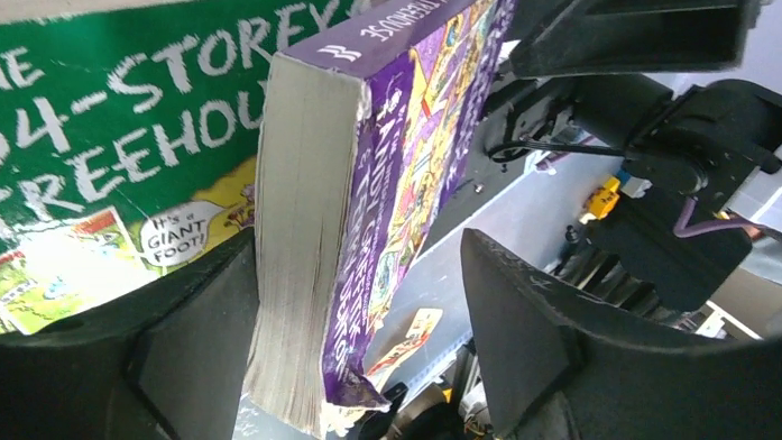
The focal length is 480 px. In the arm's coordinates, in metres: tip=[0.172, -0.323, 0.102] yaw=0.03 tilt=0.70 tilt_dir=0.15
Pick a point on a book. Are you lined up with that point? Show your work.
Book: pixel (378, 86)
Spot straight below the gripper: (362, 236)
Error right in the image ≈ 0.002 m
Error up in the image ≈ 0.058 m
Image right, in the arm's axes = (cos(yaw), sin(yaw)) = (cos(0.03), sin(0.03)) = (1.000, 0.030)
Image up, in the arm's axes = (-sin(yaw), cos(yaw)) = (-0.030, 1.000)
Move = error right × image right + error up × image up = 0.002 × (1.000, 0.030) + 0.058 × (-0.030, 1.000) = (0.000, 0.058) m
Target = tip + move = (0.172, -0.323) + (0.000, 0.058) = (0.172, -0.265) m
Distance to move = √(0.000² + 0.058²) = 0.058 m
Lined up (within 0.02 m)? 0.058 ≥ 0.02, so no
